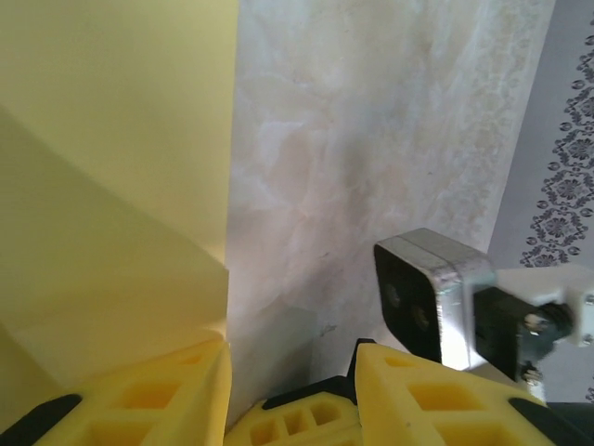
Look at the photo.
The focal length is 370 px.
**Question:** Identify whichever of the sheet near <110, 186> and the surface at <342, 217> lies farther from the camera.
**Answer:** The surface at <342, 217>.

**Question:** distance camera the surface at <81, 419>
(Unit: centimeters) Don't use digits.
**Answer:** Six centimetres.

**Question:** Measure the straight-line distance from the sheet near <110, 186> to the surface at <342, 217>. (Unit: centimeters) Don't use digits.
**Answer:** Eleven centimetres.

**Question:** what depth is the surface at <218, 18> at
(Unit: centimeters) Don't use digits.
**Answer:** Nine centimetres.

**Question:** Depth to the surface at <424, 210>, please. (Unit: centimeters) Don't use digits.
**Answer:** Twenty-five centimetres.

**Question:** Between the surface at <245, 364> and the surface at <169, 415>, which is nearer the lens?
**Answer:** The surface at <169, 415>.

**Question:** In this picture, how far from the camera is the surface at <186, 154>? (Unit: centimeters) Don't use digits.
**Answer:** Nine centimetres.

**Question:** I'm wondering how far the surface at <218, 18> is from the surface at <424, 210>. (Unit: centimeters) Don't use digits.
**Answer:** Twenty centimetres.

